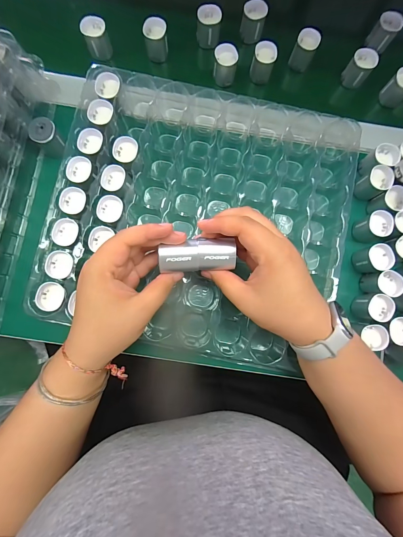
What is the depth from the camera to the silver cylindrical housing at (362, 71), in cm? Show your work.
Edges: (372, 49), (346, 88)
Physical size across the view ≈ 6.3 cm
Apparent size = √((372 − 346)² + (88 − 49)²) = 47 px
Focal length ≈ 270 px
Depth = focal length × physical size / apparent size = 270 × 6.3 / 47 = 36.2 cm
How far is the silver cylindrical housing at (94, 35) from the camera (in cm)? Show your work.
Edges: (89, 15), (102, 61)
Physical size across the view ≈ 6.3 cm
Apparent size = √((102 − 89)² + (61 − 15)²) = 48 px
Depth = focal length × physical size / apparent size = 270 × 6.3 / 48 = 35.4 cm
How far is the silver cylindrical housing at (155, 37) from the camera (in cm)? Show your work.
Edges: (154, 16), (156, 63)
Physical size across the view ≈ 6.1 cm
Apparent size = √((156 − 154)² + (63 − 16)²) = 47 px
Depth = focal length × physical size / apparent size = 270 × 6.1 / 47 = 35.0 cm
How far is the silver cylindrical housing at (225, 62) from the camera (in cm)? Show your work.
Edges: (226, 42), (225, 87)
Physical size across the view ≈ 5.9 cm
Apparent size = √((226 − 225)² + (87 − 42)²) = 45 px
Depth = focal length × physical size / apparent size = 270 × 5.9 / 45 = 35.4 cm
